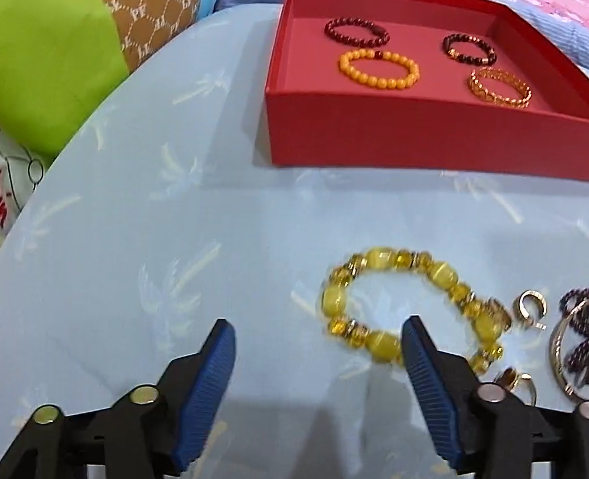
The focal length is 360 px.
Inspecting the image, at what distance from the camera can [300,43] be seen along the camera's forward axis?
0.287m

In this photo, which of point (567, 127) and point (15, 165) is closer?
point (567, 127)

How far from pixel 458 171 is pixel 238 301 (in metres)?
0.143

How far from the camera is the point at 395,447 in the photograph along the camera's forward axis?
0.116 meters

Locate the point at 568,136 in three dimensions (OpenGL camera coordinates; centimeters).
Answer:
(15.9, 6.0, -16.0)

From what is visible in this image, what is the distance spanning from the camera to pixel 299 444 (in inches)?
4.69

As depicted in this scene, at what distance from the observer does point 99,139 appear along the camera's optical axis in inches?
8.55

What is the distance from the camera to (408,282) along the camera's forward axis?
0.511 feet

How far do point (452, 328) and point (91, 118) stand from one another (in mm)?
272

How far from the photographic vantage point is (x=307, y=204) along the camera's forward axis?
0.182 metres

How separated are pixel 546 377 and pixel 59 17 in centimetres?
37.2

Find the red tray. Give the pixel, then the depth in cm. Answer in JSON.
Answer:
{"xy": [437, 152], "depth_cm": 18.2}

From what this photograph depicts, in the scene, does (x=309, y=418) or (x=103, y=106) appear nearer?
(x=309, y=418)

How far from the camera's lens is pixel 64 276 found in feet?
0.519

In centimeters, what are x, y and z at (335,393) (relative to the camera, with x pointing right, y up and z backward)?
(1.5, -6.0, -13.0)

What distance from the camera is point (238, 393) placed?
13.1 centimetres

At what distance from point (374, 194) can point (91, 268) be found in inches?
5.97

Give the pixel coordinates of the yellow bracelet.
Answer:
(408, 311)

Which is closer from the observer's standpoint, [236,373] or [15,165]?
[236,373]
